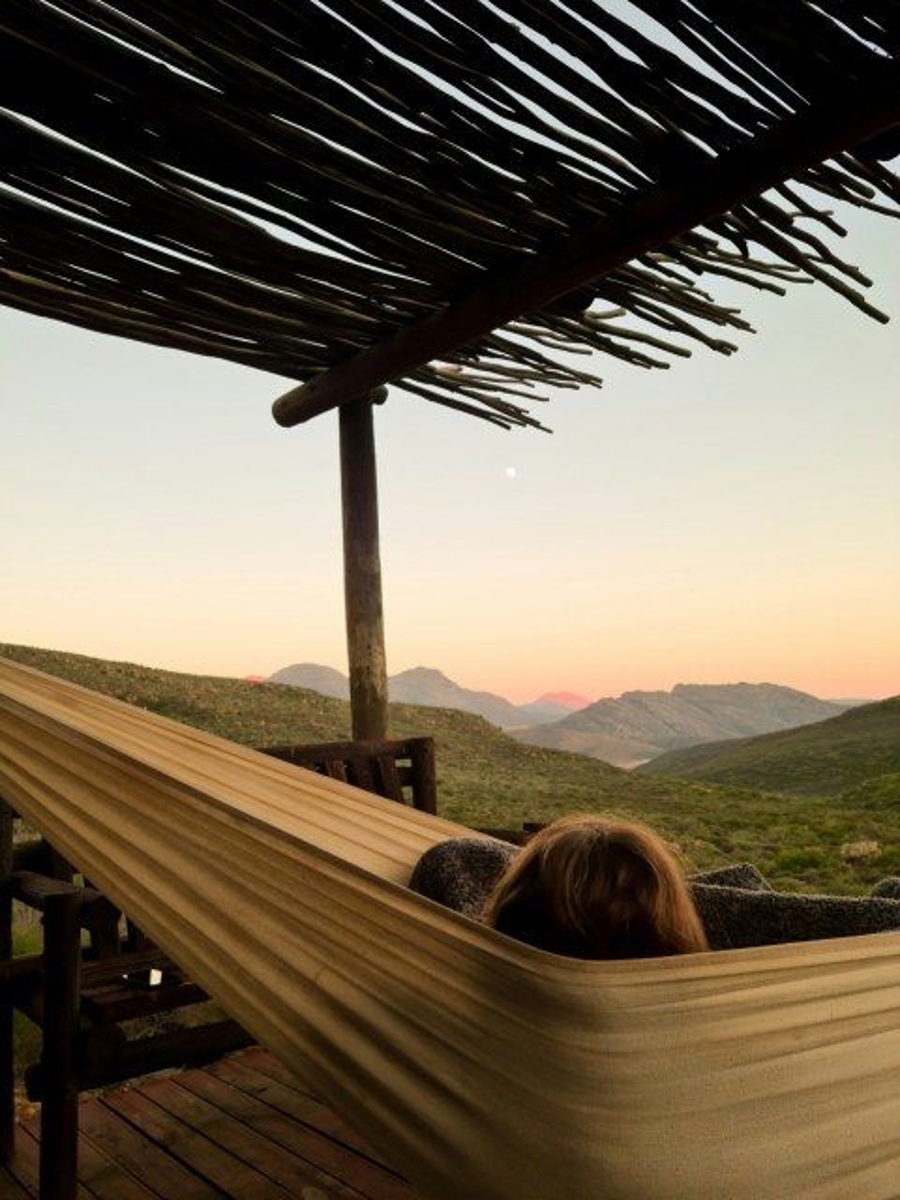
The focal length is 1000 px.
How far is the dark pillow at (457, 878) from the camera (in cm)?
123.2
